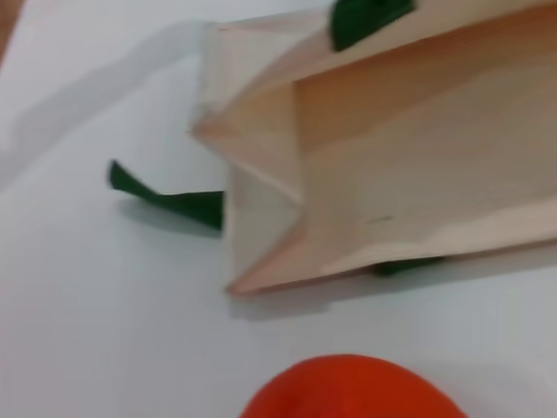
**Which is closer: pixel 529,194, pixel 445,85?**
pixel 529,194

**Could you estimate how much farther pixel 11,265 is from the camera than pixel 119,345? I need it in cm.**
5.7

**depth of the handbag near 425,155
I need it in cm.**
35.9

